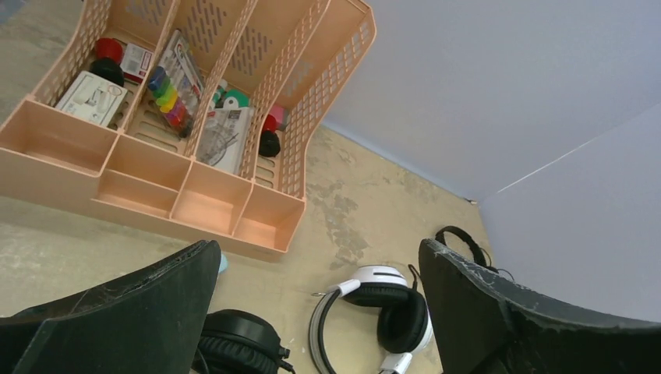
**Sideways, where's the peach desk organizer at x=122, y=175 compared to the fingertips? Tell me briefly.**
Should be 9.1 in left.

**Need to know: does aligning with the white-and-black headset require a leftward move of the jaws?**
No

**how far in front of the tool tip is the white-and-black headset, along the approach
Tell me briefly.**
5.7 in or so.

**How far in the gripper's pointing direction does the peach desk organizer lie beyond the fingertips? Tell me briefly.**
Approx. 7.2 in.

